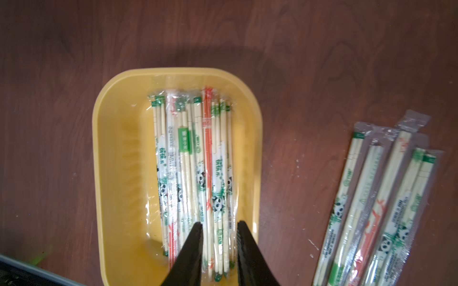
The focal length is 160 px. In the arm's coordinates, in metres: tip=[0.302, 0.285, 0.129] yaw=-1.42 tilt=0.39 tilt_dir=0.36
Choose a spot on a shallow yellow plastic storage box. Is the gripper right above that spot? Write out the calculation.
Shallow yellow plastic storage box: pixel (132, 261)
Where the gripper would land: (231, 178)
Offset right in the image ≈ -0.123 m
Offset up in the image ≈ -0.101 m
Image right, in the arm's axes = (cos(yaw), sin(yaw)) = (cos(-1.42), sin(-1.42)) = (0.150, -0.989)
Image up, in the arm's axes = (-sin(yaw), cos(yaw)) = (0.989, 0.150)
Move = offset right × image right + offset up × image up = -0.123 × (0.150, -0.989) + (-0.101) × (0.989, 0.150) = (-0.118, 0.106) m
New position = tip + move = (0.302, 0.285) + (-0.118, 0.106) = (0.184, 0.391) m
Length of the move = √((-0.118)² + 0.106²) = 0.159 m
Lined up (within 0.02 m)? 0.159 ≥ 0.02, so no
